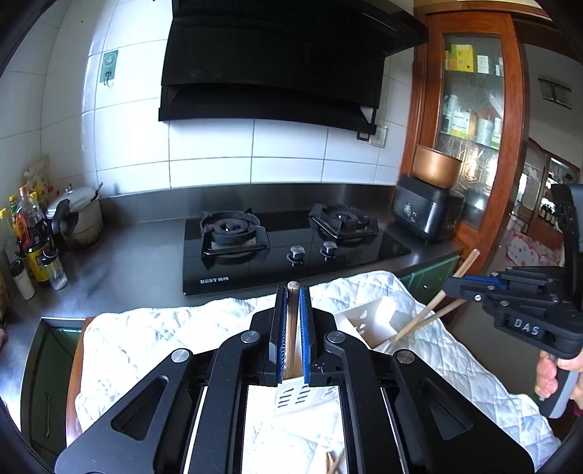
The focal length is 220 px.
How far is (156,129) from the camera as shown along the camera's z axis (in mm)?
640

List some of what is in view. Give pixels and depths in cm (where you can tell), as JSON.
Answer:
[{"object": "white utensil holder", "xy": [379, 321], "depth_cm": 28.8}, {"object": "chopstick", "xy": [292, 321]}]

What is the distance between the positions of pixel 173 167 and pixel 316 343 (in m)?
0.859

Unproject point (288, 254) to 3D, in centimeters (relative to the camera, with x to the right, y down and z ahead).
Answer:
(-1.5, 5.4, 65.3)

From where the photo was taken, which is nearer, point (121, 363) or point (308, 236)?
point (121, 363)

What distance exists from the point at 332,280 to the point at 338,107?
692mm

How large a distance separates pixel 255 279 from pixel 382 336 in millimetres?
344

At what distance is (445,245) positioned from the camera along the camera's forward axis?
82.7 centimetres

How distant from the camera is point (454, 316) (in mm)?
938

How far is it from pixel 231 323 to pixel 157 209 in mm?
612

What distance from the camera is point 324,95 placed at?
735mm

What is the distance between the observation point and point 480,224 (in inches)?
30.33

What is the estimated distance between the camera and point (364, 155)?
103.3cm

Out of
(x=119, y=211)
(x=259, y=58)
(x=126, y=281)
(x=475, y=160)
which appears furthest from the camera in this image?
(x=475, y=160)

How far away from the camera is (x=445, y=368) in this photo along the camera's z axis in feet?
0.980

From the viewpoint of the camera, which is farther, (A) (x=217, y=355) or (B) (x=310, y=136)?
(B) (x=310, y=136)

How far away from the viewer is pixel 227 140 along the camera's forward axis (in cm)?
77.3

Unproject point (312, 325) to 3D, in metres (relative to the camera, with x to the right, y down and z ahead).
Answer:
(0.008, 0.036, 0.087)
